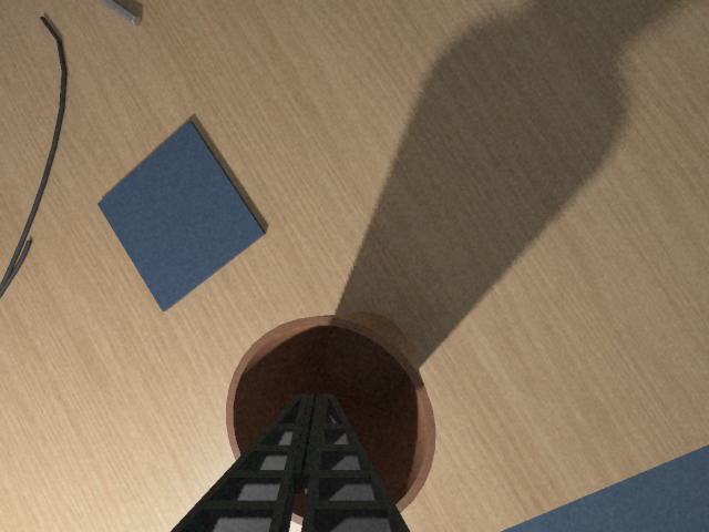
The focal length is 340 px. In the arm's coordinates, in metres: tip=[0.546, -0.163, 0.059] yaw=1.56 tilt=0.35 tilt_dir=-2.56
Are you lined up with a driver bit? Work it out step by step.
Driver bit: at (122, 11)
Where the gripper would land: (355, 351)
Gap right in the picture ≈ -0.153 m
Gap up in the picture ≈ 0.216 m
Picture right, in the arm's axes = (cos(yaw), sin(yaw)) = (cos(1.56), sin(1.56)) = (0.011, 1.000)
Picture up, in the arm's axes = (-sin(yaw), cos(yaw)) = (-1.000, 0.011)
Move = gap right · picture right + gap up · picture up = -0.153 · (0.011, 1.000) + 0.216 · (-1.000, 0.011) = (-0.218, -0.151) m
New position = tip + move = (0.546, -0.163) + (-0.218, -0.151) = (0.328, -0.314) m
Length of the move = √((-0.218)² + (-0.151)²) = 0.265 m
Lined up (within 0.02 m)? 0.265 ≥ 0.02, so no
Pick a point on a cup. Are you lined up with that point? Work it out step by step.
Cup: at (353, 384)
Where the gripper would land: (355, 351)
Gap right in the picture ≈ -0.001 m
Gap up in the picture ≈ -0.019 m
Picture right, in the arm's axes = (cos(yaw), sin(yaw)) = (cos(1.56), sin(1.56)) = (0.011, 1.000)
Picture up, in the arm's axes = (-sin(yaw), cos(yaw)) = (-1.000, 0.011)
Move = gap right · picture right + gap up · picture up = -0.001 · (0.011, 1.000) + (-0.019) · (-1.000, 0.011) = (0.019, -0.001) m
New position = tip + move = (0.546, -0.163) + (0.019, -0.001) = (0.565, -0.164) m
Length of the move = √(0.019² + (-0.001)²) = 0.019 m
Lined up (within 0.02 m)? 0.019 < 0.02, so yes
